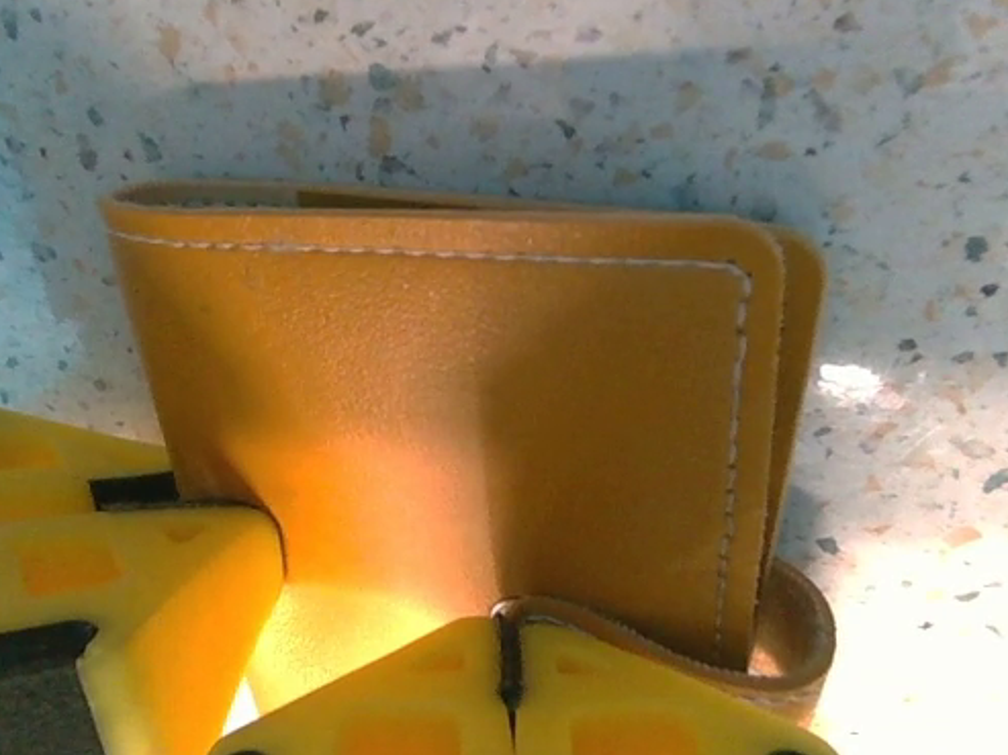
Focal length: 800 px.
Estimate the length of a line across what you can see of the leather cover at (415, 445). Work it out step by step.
True span ≈ 7.3 cm
Edges: (169, 442), (790, 452)
Span in the image = √((790 − 169)² + (452 − 442)²) = 621 px
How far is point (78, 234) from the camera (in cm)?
10.7
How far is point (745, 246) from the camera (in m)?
0.066
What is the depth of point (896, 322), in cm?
8.3
